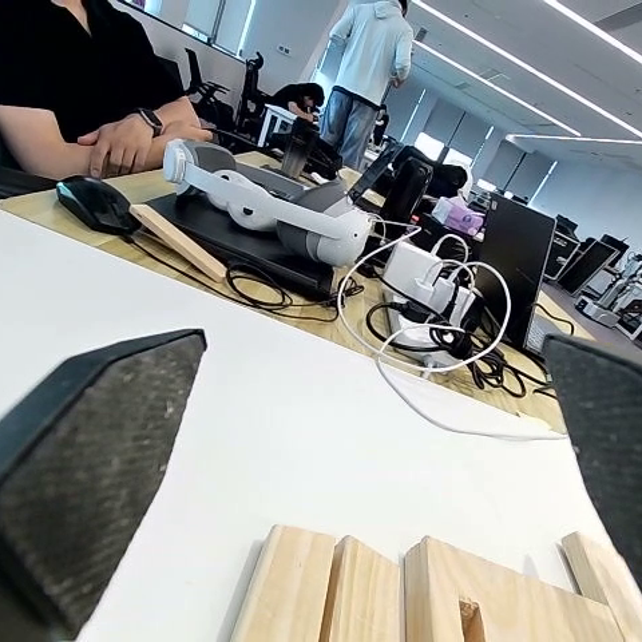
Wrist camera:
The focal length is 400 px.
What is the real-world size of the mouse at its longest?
about 9.8 centimetres

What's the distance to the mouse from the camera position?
about 45.0 centimetres

